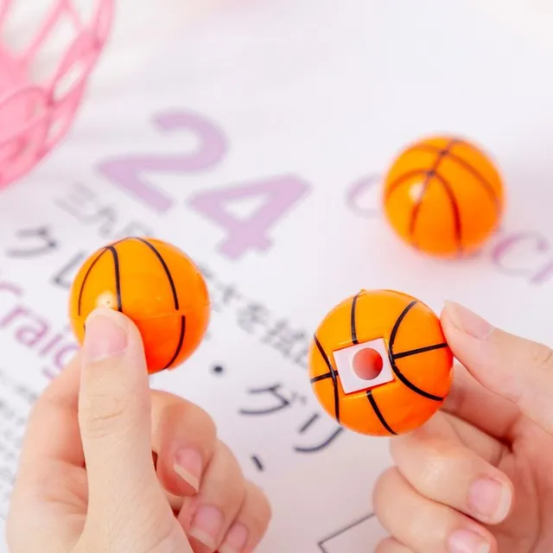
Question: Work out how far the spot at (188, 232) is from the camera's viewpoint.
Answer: 18.7 inches

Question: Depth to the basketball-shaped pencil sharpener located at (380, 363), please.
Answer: 13.2 inches

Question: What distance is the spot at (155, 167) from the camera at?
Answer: 19.6 inches

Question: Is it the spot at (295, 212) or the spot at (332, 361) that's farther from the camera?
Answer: The spot at (295, 212)

